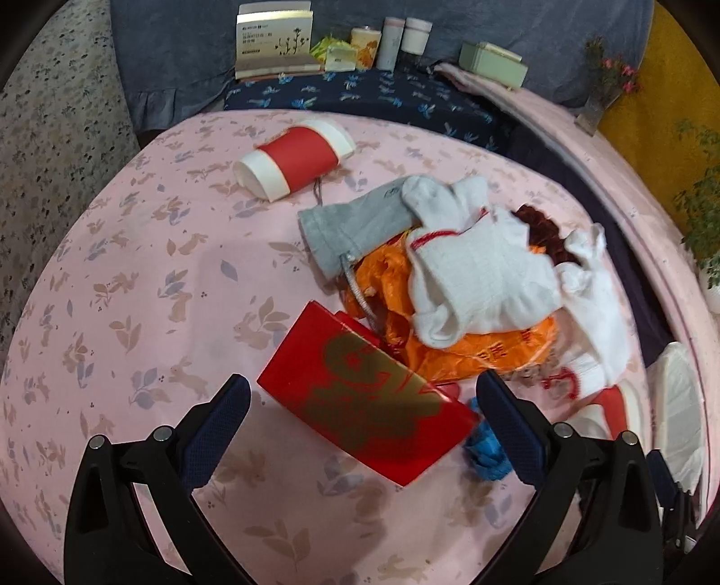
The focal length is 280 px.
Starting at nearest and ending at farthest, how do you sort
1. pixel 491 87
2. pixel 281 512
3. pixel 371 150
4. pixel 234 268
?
pixel 281 512 < pixel 234 268 < pixel 371 150 < pixel 491 87

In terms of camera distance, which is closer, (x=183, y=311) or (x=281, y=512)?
(x=281, y=512)

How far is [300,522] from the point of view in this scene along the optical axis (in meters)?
0.103

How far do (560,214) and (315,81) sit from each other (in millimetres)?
571

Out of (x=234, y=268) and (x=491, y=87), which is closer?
(x=234, y=268)

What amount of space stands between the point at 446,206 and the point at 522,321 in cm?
7.6

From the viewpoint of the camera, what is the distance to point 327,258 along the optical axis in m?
0.158

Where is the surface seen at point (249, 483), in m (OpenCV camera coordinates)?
(-0.058, 0.099, 0.110)

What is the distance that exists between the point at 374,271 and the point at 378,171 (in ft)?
0.506

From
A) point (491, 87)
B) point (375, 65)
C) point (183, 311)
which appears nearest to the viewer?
point (183, 311)

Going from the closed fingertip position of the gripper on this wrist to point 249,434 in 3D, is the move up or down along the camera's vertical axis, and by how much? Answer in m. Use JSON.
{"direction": "down", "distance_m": 0.040}

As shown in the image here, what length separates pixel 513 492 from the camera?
0.386ft

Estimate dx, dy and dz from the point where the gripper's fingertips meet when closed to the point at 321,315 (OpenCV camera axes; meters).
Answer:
(-0.016, -0.025, -0.018)

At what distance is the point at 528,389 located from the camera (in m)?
0.156

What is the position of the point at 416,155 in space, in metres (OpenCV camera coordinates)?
(0.063, -0.155, 0.284)

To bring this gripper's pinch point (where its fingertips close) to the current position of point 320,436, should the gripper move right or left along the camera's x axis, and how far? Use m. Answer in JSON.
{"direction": "left", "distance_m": 0.021}

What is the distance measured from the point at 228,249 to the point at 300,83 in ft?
1.729

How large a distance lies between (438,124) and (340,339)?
0.616 metres

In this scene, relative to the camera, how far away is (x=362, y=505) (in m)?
0.112

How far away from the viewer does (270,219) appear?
20.1 centimetres

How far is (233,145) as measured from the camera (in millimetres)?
268

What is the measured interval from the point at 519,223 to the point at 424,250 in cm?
8.6

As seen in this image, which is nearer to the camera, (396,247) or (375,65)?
(396,247)

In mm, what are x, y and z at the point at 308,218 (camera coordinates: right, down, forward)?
(-37, -51, 187)

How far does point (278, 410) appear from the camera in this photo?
13.4cm

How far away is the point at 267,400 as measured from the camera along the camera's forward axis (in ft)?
0.444

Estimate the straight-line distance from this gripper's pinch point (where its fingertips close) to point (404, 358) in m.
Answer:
0.022
